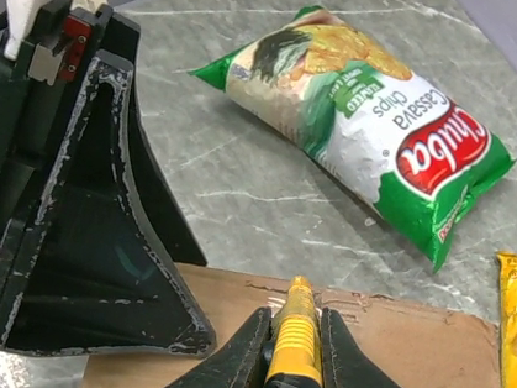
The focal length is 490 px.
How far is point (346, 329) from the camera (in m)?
0.13
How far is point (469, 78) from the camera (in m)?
0.55
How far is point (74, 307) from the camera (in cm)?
16.8
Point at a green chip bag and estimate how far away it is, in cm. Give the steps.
Location: (316, 78)
Endpoints: (262, 38), (472, 207)
Size in the image = sqrt((472 - 262)^2 + (207 - 38)^2) = 270 px
True size: about 23.2 cm
Distance = focal length * true size / size in the image = 490 * 23.2 / 270 = 42.1 cm
